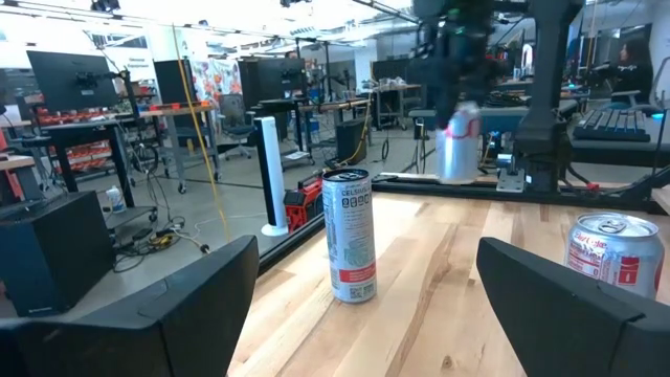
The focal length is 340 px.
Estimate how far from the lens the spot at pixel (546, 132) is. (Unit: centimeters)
Depth: 62.6 cm.
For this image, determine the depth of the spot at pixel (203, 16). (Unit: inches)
Roughly 182.2 in from the viewpoint.
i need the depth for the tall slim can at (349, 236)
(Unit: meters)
Approximately 0.389 m.
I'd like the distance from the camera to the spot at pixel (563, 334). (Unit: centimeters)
7.2 cm, roughly.
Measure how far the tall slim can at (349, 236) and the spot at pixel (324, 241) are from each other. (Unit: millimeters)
Best guess: 213 mm.
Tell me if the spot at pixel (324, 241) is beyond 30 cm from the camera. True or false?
true
